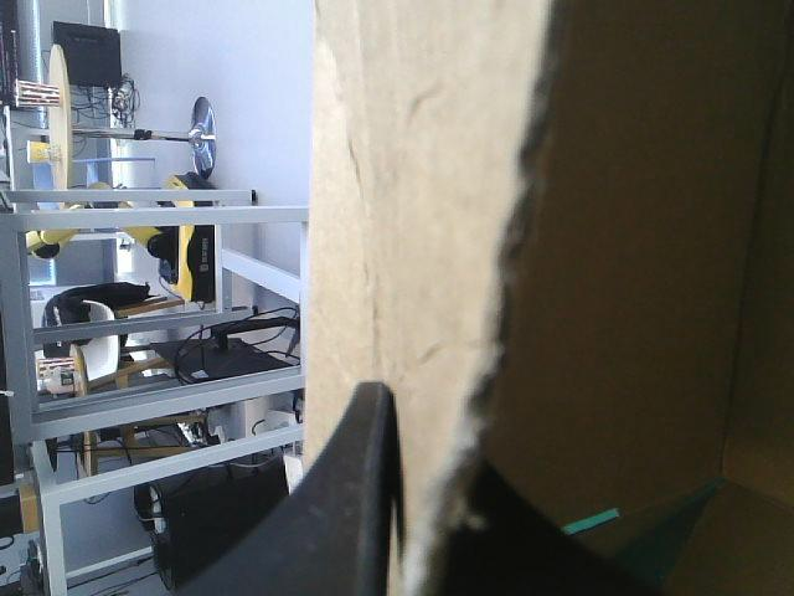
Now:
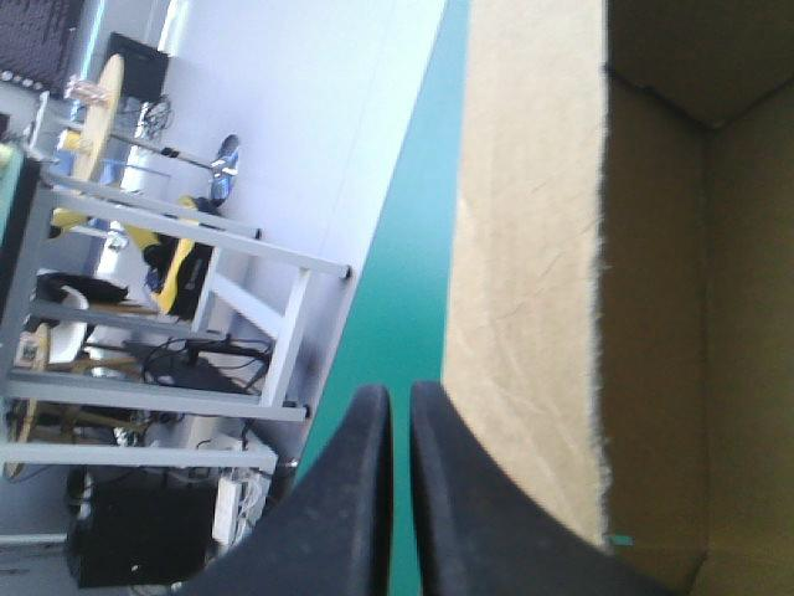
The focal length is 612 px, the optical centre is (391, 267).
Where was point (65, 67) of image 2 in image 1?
[17, 74]
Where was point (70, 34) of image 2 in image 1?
[13, 36]
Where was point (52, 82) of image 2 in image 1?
[10, 94]
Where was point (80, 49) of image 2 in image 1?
[25, 49]
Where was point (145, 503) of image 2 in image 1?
[217, 496]
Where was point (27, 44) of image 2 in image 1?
out of view
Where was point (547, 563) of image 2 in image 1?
on the gripper
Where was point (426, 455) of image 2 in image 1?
on the gripper
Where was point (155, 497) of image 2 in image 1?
[225, 488]
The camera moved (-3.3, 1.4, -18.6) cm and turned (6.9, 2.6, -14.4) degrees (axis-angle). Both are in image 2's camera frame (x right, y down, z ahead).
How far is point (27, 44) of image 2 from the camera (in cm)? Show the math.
Match in image 1: out of view, so can't triangulate
Estimated depth: about 362.5 cm
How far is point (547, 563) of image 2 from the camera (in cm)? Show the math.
Match in image 1: it moves with the camera, so can't triangulate
Estimated depth: about 6.3 cm
